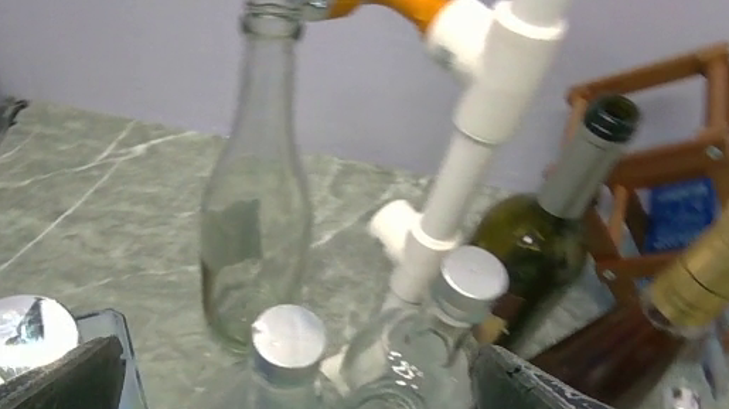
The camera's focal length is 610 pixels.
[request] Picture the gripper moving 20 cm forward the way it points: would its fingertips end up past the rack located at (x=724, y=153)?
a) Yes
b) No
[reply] b
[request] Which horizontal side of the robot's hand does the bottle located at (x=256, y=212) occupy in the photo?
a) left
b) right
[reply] a
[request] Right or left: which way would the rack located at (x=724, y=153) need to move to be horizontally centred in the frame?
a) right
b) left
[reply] b
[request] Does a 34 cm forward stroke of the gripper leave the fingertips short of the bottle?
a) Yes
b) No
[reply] b
